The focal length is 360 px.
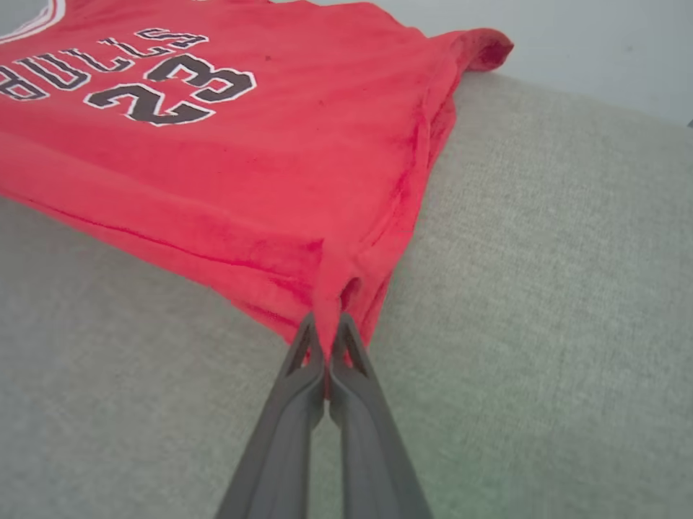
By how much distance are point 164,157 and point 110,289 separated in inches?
2.88

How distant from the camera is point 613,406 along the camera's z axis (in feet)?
0.502

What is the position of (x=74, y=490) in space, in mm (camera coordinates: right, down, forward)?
(-112, 96, 136)

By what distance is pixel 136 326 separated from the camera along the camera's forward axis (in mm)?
161

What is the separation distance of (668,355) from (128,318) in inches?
9.75

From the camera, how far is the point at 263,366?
0.154 m

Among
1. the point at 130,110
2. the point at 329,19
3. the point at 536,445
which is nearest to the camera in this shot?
the point at 536,445

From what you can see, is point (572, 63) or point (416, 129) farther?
point (572, 63)

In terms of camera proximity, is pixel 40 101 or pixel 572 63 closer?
pixel 40 101

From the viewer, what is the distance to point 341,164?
0.604 feet

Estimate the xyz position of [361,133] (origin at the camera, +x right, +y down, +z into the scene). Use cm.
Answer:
(0.8, -7.0, 19.9)

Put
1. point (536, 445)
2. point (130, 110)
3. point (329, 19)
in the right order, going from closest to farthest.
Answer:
point (536, 445)
point (130, 110)
point (329, 19)

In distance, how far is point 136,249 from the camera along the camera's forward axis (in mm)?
159

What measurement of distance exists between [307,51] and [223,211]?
0.520ft

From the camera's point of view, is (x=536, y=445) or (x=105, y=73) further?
(x=105, y=73)

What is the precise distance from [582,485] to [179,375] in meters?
0.168

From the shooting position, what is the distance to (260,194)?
17.1 cm

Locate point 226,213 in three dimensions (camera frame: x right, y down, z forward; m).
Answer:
(-0.056, -0.022, 0.161)

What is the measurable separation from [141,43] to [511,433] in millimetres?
345

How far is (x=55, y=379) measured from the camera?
0.152 m

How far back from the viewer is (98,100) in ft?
0.678

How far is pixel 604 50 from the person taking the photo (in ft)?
1.275

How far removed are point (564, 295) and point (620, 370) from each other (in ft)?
0.124
